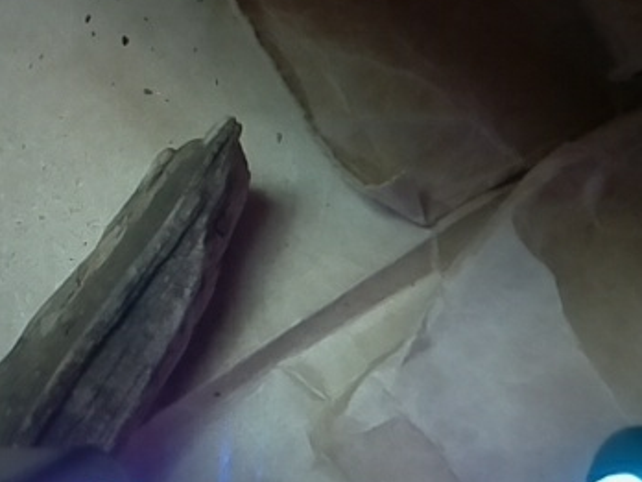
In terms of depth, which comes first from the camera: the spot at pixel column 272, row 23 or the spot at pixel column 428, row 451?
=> the spot at pixel column 428, row 451
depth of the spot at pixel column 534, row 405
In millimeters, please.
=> roughly 95 millimeters
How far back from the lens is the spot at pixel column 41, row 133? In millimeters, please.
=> roughly 114 millimeters
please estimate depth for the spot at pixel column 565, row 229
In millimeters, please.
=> roughly 104 millimeters
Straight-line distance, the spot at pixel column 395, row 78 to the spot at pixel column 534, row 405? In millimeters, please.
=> roughly 63 millimeters
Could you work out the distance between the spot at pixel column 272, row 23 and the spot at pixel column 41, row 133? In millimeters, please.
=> roughly 47 millimeters
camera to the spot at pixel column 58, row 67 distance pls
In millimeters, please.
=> roughly 117 millimeters
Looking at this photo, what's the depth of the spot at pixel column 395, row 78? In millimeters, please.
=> roughly 114 millimeters
